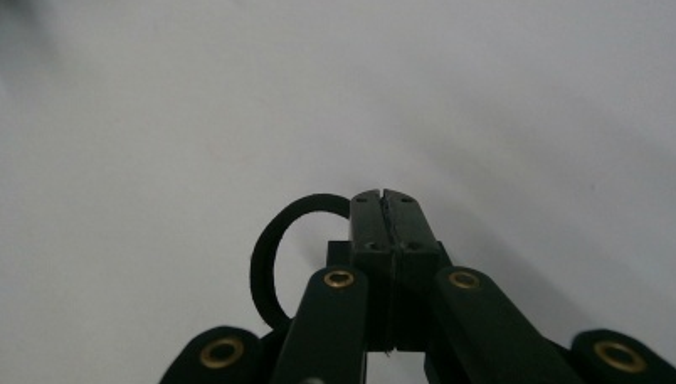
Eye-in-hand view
If I'm looking through this camera, how far away is the surface at <617, 186> in inches? 5.5 in
Is the camera more than 3 in away from the surface at <416, 115>? Yes or no? yes
Depth of the surface at <666, 10> from the viewer in inches? 6.2 in
I want to know how far the surface at <416, 115> is from the surface at <34, 211>. In inches, please. 8.7 in
What's the spatial distance between the surface at <666, 10> and the surface at <387, 280> in inches? 7.3 in
What is the depth value of the surface at <387, 280> in inches? 3.1 in
